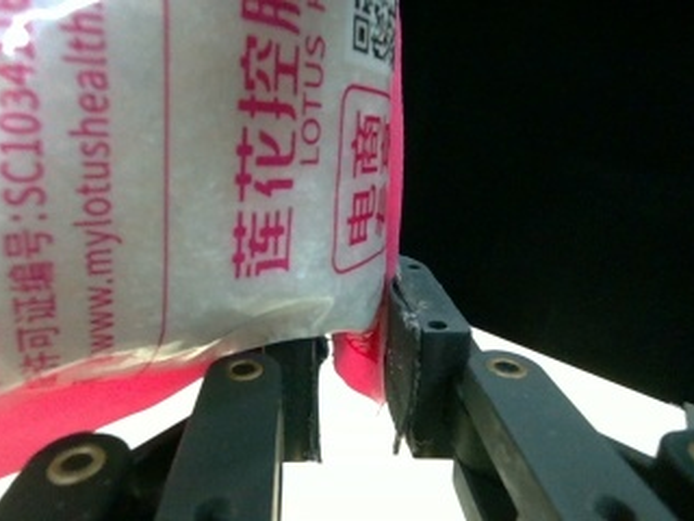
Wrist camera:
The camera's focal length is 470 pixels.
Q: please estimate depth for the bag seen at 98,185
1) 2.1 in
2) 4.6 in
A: 1
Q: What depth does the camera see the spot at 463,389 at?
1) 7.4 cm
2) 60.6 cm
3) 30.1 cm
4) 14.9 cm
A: 1
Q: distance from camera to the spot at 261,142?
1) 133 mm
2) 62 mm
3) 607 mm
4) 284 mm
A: 2
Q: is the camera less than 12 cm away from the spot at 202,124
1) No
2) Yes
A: 2
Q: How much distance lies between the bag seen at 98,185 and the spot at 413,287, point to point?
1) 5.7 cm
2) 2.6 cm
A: 1
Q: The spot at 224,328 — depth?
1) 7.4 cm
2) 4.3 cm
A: 1
